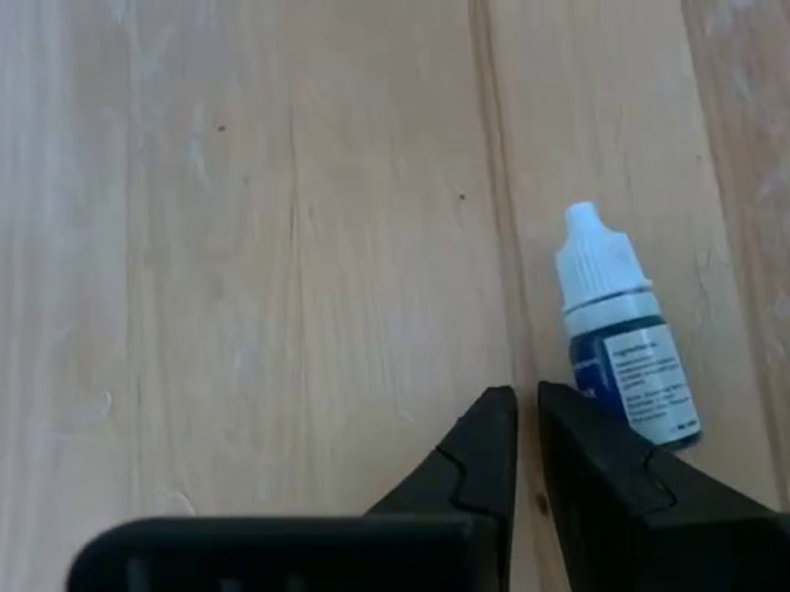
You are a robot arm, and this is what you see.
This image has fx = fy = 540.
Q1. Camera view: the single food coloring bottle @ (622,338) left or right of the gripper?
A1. right

